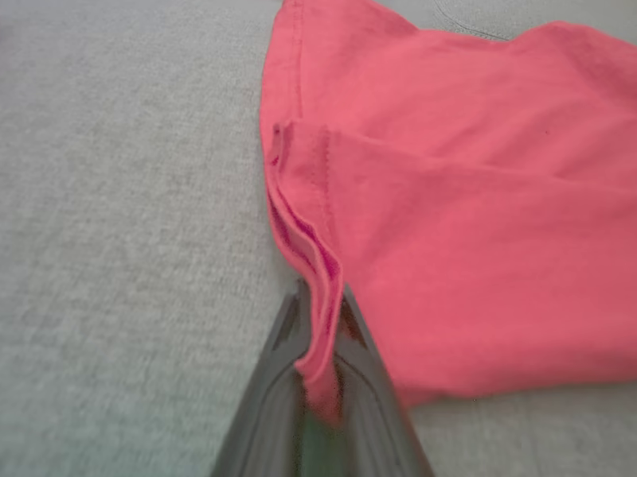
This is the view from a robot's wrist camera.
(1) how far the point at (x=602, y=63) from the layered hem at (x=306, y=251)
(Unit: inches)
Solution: 9.3 inches.
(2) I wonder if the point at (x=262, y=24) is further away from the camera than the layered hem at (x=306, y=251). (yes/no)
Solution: Yes.
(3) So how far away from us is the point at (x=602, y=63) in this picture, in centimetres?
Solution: 22.7 centimetres.
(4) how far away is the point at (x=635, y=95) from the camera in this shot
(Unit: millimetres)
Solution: 210 millimetres.
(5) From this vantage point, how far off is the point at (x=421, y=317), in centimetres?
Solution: 10.3 centimetres.
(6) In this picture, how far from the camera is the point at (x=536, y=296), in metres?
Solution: 0.111 metres.
